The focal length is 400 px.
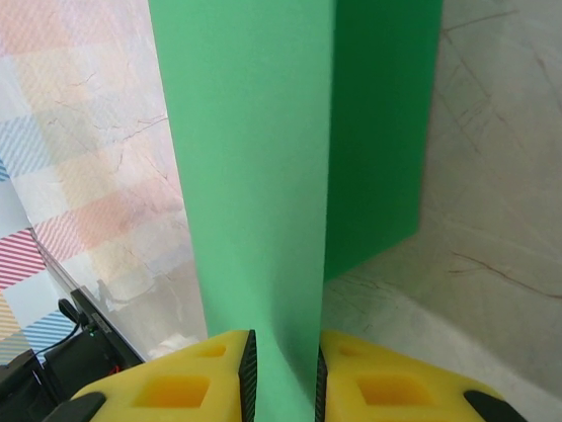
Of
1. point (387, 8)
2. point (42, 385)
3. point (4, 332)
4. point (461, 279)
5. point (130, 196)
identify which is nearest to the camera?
point (387, 8)

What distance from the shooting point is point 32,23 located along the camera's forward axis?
220mm

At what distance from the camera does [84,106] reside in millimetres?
213

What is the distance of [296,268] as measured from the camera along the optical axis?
3.22 inches

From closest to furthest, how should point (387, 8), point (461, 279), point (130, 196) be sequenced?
point (387, 8)
point (461, 279)
point (130, 196)

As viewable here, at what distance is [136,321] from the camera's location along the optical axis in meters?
0.341

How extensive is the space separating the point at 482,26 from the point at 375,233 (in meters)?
0.044

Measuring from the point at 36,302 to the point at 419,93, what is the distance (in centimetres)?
78.9

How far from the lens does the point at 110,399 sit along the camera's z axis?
0.062m

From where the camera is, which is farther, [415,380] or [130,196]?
[130,196]

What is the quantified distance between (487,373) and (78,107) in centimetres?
22.8

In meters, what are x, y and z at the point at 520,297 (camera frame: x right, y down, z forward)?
(0.047, 0.017, 0.078)

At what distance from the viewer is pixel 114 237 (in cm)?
27.8

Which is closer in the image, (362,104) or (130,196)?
(362,104)

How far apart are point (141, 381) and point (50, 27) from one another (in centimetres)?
20.8

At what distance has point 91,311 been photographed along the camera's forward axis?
1.583ft

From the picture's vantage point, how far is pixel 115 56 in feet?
0.526

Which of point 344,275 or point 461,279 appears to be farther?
point 344,275

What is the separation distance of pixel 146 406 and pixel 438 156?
0.069 metres

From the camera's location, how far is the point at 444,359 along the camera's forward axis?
100 millimetres

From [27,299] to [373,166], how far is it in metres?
0.770

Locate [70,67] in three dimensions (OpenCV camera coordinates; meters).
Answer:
(-0.111, -0.076, 0.204)

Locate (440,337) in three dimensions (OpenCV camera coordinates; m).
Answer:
(0.039, 0.031, 0.098)
